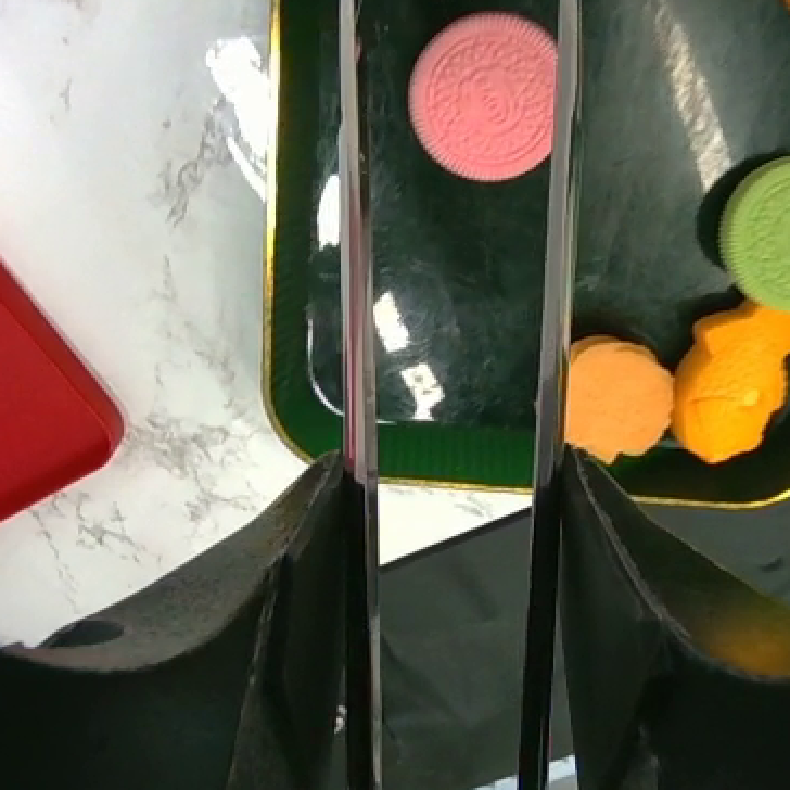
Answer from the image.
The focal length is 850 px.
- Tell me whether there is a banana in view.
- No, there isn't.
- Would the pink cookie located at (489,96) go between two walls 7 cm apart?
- Yes.
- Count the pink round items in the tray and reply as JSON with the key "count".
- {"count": 1}
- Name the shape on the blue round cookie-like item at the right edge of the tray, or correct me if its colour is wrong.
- The round cookie-like item at the right edge is green, not blue.
